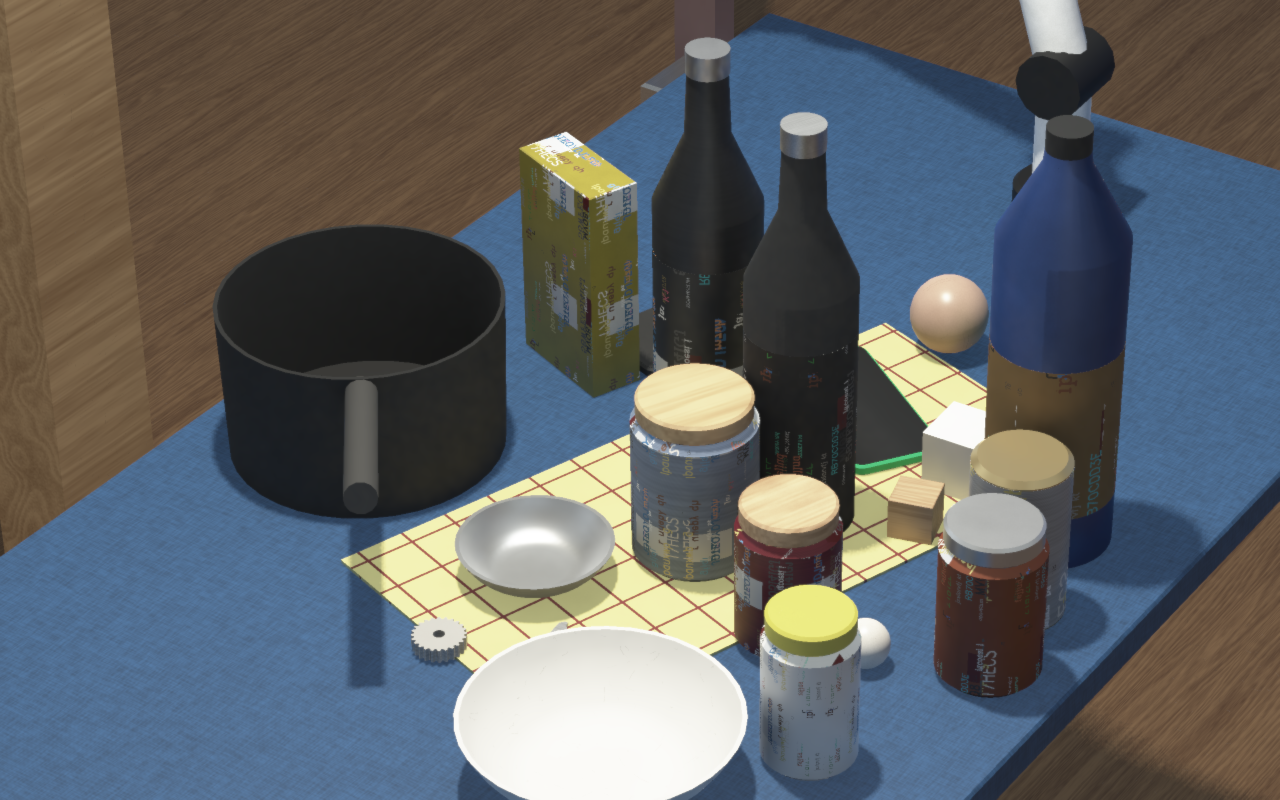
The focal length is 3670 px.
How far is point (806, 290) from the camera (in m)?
2.349
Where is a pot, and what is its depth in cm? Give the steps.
Position in the image: (356, 330)
Opposite edges: (222, 385), (505, 357)
Apparent span = sqrt((505 - 222)^2 + (385 - 357)^2) = 284 px
True span ≈ 19.3 cm
Distance from the camera = focal length * true span / apparent span = 3670 * 19.3 / 284 = 249.4 cm
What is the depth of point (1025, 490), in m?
2.303
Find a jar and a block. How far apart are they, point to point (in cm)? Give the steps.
Jar: pixel (991, 595), depth ≈ 226.7 cm
Block: pixel (915, 510), depth ≈ 244.0 cm
Gap across the image ≈ 5.8 cm
Depth gap = 244.0 - 226.7 = 17.3 cm
Straight-line distance = sqrt(gap across the image^2 + depth gap^2) = sqrt(5.8^2 + 17.3^2) = 18.2 cm
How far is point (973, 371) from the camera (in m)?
2.632
